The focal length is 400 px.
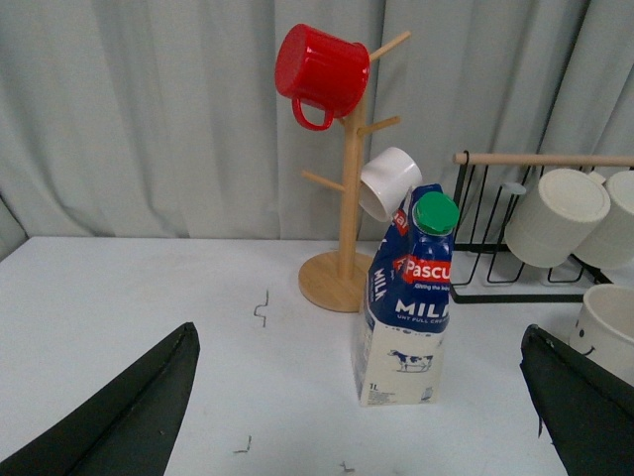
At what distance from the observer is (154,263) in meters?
0.58

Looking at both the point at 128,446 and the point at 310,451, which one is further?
the point at 310,451

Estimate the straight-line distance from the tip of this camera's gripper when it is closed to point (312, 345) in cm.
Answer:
35.6

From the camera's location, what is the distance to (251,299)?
512mm

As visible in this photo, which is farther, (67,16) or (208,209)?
(208,209)

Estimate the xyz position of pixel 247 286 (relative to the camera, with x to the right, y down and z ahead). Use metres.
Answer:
(-0.094, 0.057, 0.536)

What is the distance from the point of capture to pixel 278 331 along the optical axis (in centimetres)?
46.3

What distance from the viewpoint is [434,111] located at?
503 millimetres

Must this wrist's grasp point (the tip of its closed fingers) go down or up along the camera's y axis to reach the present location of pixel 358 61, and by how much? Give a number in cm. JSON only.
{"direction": "up", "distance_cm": 19.2}

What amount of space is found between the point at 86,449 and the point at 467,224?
60.4 cm

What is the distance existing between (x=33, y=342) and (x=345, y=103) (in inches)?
16.93

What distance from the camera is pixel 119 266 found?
571 millimetres

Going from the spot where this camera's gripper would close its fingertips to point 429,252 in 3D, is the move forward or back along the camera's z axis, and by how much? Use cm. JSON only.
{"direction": "forward", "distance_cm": 18.0}

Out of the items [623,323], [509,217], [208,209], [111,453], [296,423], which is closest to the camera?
[111,453]

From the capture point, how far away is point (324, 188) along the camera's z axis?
564 millimetres

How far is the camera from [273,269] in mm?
571

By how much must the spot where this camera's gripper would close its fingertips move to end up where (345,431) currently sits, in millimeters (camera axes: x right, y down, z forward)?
(17, 148, 253)

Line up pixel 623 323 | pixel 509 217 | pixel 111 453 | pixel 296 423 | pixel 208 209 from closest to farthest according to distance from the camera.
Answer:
1. pixel 111 453
2. pixel 296 423
3. pixel 623 323
4. pixel 509 217
5. pixel 208 209

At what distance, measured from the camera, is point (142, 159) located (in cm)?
54.0

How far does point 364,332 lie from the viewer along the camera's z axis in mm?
361

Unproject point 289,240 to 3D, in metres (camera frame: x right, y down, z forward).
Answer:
(-0.044, -0.006, 0.639)

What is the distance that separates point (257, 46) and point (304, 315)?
1.069 ft

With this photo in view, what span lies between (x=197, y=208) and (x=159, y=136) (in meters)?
0.12

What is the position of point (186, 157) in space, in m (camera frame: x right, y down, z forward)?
(-0.176, -0.117, 0.533)

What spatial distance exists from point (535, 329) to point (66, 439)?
0.324 feet

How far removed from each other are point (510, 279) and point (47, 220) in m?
0.70

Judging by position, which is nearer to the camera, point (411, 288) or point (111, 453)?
point (111, 453)
